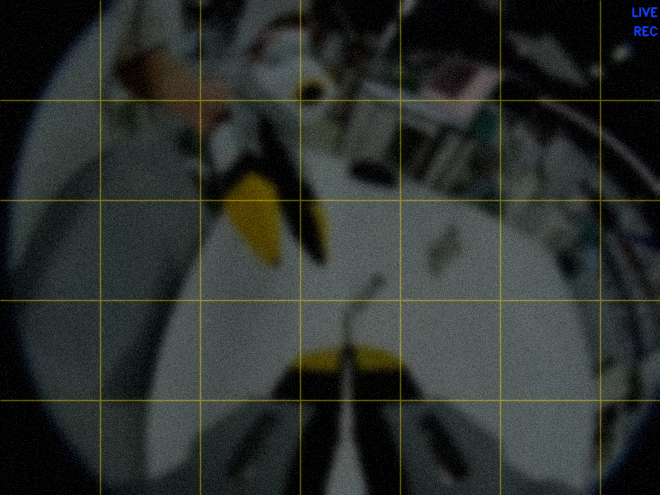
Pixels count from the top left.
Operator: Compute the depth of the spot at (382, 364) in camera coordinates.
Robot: 8.4 centimetres
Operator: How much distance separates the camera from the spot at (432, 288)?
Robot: 30.8 centimetres
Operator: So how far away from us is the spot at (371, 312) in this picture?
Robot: 25.5 centimetres
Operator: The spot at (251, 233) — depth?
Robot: 10.7 centimetres
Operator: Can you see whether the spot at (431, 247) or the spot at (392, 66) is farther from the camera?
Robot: the spot at (392, 66)
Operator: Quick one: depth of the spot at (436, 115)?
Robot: 46.1 centimetres
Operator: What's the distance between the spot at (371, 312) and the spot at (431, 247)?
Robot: 18.8 centimetres
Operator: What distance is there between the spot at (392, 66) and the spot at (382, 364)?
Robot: 504.3 centimetres
